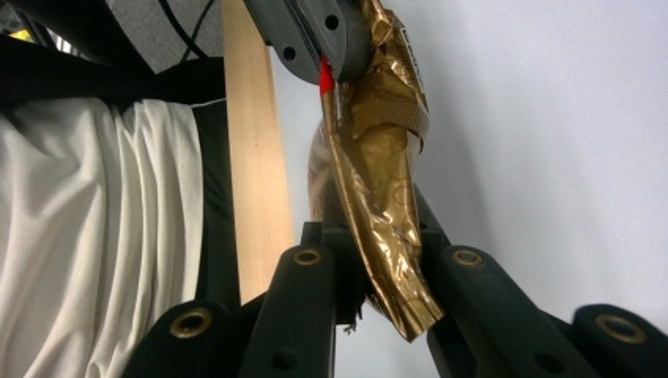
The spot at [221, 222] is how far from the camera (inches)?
13
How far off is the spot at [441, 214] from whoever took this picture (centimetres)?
26
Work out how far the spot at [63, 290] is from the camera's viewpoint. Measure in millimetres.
262
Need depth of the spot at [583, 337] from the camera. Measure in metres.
0.06
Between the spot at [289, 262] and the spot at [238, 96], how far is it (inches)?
11
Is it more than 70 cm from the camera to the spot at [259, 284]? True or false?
false
